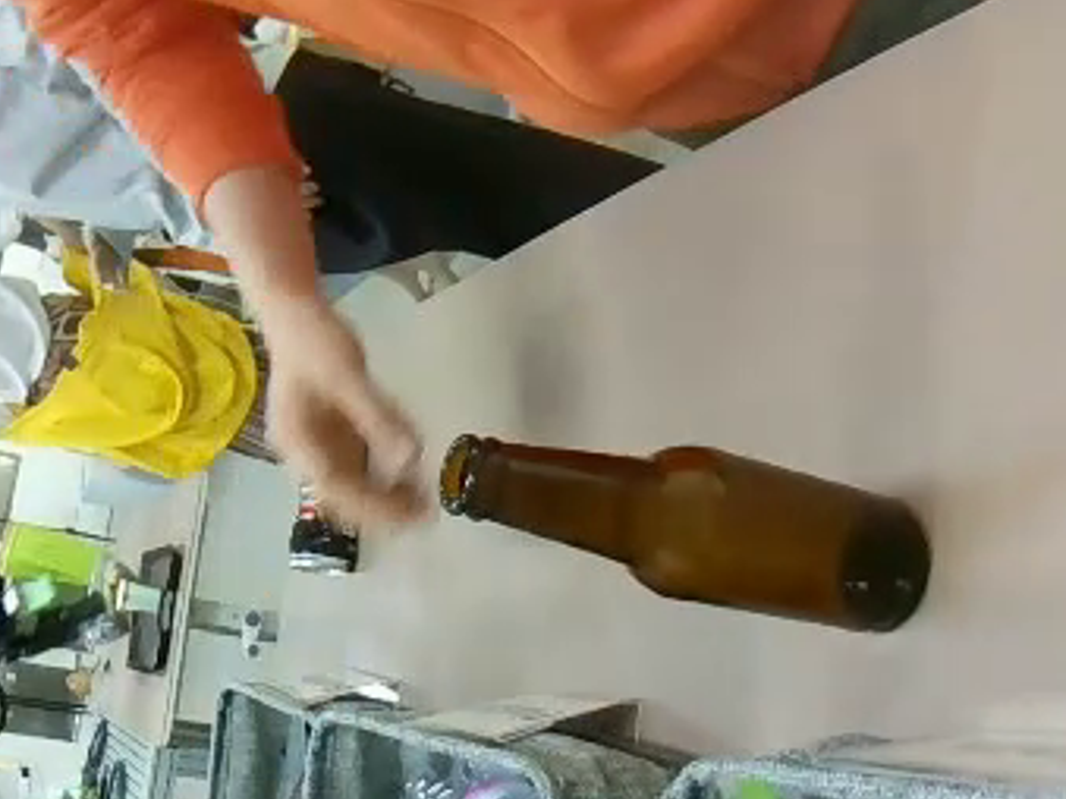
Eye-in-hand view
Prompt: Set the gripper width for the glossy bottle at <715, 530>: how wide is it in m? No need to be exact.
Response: About 0.05 m.

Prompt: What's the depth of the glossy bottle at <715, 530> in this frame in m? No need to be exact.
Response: About 0.37 m.

